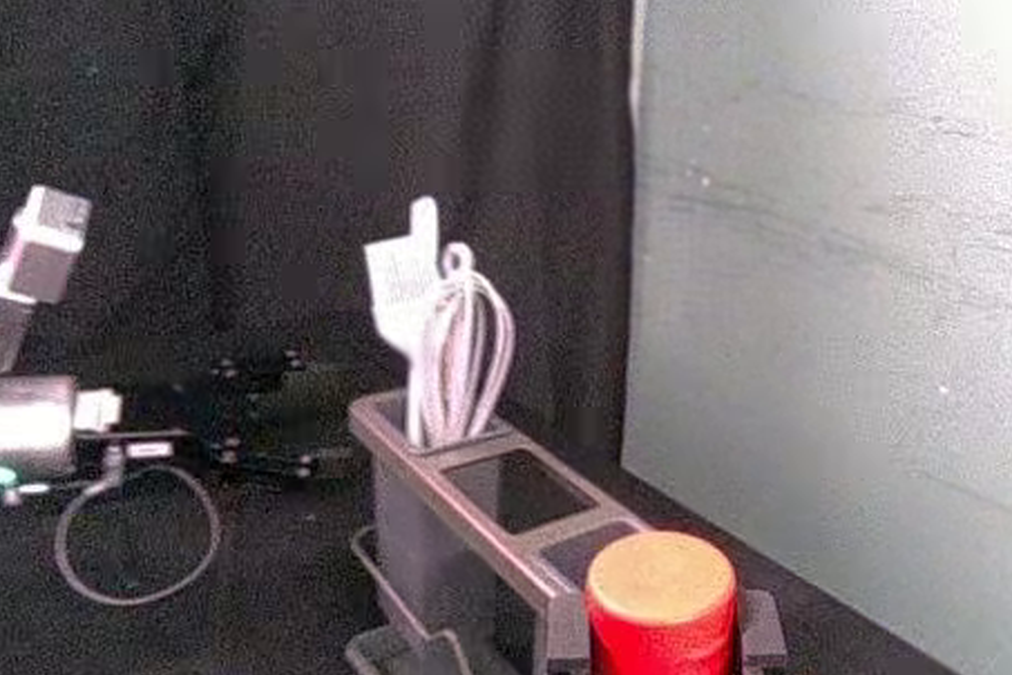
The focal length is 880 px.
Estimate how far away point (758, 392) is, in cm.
98.9
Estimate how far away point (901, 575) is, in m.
0.885
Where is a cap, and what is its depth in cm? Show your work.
Location: (664, 622)
Endpoints: (588, 623), (738, 623)
Apparent size = 738 - 588 = 150 px
Physical size ≈ 2.4 cm
Depth = focal length × physical size / apparent size = 880 × 2.4 / 150 = 14.1 cm
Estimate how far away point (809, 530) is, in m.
0.967
